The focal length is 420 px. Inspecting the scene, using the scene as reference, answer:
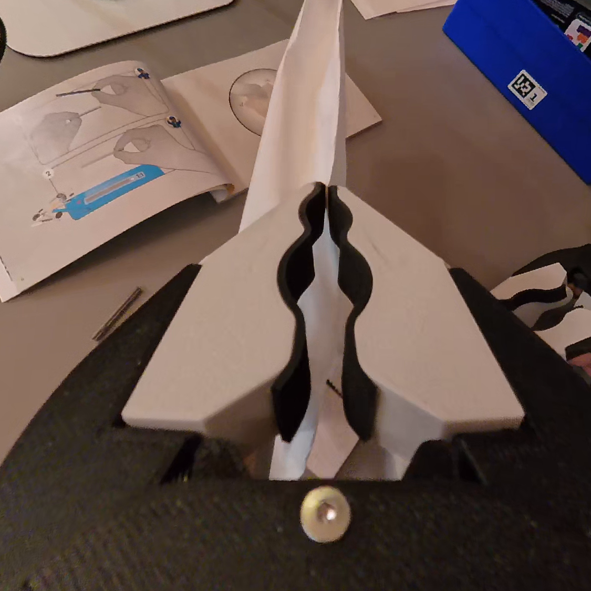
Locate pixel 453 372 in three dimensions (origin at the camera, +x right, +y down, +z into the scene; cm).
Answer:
(2.7, 1.2, 7.3)

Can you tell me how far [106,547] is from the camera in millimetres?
55

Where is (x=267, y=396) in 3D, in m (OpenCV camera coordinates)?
(-0.004, 0.015, 0.073)

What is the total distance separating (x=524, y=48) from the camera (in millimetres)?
405

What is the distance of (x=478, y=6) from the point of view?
41.5 centimetres

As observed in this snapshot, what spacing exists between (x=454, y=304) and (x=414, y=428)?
27 millimetres

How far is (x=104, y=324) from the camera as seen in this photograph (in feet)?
1.023

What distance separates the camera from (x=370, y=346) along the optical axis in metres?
0.078

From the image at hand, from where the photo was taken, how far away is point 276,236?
10.4cm

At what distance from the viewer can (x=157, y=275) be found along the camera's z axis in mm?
328

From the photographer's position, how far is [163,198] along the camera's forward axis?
1.001ft

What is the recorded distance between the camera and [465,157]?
1.407ft

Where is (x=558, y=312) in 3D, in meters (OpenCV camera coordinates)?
(0.244, 0.012, 0.376)
